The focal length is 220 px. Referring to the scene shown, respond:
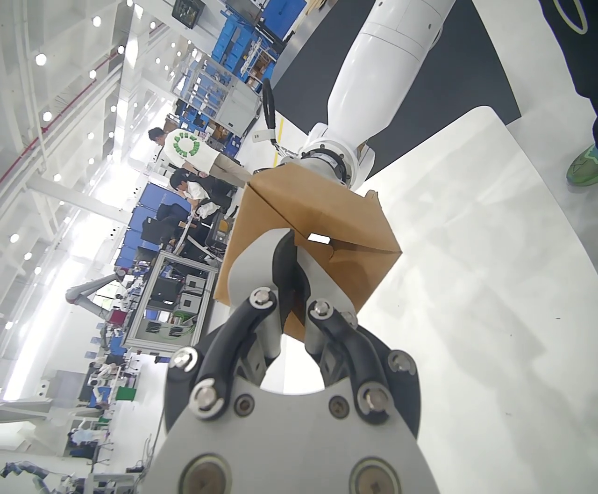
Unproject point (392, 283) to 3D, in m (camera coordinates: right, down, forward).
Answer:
(0.196, 0.066, 0.431)

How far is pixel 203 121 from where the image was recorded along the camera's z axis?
6.500 meters

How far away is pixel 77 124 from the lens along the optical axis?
5.740 meters

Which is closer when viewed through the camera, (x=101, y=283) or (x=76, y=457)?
(x=101, y=283)

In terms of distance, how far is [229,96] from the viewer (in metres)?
5.027

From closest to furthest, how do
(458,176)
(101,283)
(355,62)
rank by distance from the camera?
(355,62), (458,176), (101,283)

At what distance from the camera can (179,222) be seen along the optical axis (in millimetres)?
3118

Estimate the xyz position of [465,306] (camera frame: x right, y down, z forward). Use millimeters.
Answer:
(259, 85, 322)

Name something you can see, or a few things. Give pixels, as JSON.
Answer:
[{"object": "carton", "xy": [323, 206]}]

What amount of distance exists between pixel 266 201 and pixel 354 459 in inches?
4.32

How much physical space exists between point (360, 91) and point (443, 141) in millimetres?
297

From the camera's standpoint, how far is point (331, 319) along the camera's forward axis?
82 millimetres

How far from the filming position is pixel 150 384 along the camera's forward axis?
437.6cm

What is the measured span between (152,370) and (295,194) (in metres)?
5.997

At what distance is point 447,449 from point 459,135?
0.523 m

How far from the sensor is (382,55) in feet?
0.790

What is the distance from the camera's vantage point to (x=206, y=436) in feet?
0.178

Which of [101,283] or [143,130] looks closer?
[101,283]
